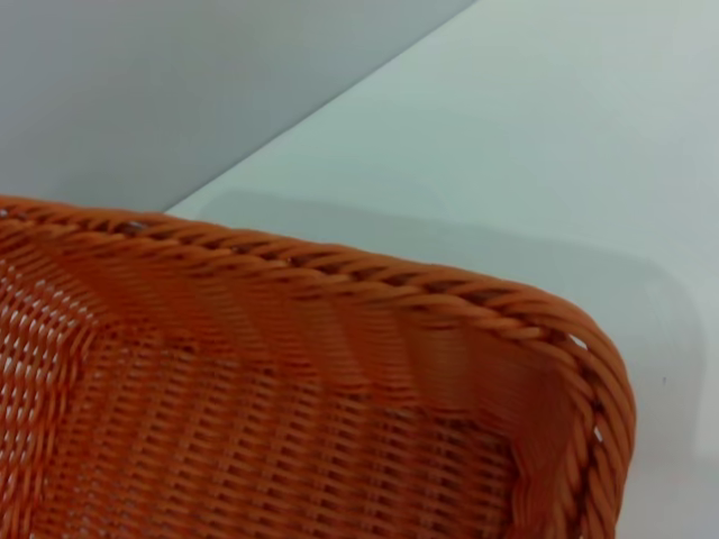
What's farther from the viewpoint: the spot at [324, 106] or the spot at [280, 446]? -> The spot at [324, 106].
Quick one: depth of the spot at [367, 142]? Roughly is fine. Spell it out. -> Thirty-seven centimetres.
At what distance from the camera does the spot at [280, 189] appear? Roughly is fine. Spell it out. -> Thirty-eight centimetres.
Quick sanity check: the spot at [646, 121] more than 74 centimetres out from the camera? -> No.
Depth of the spot at [183, 398] from the viewer? Roughly is fine. Spell it out. -> Thirty-three centimetres.
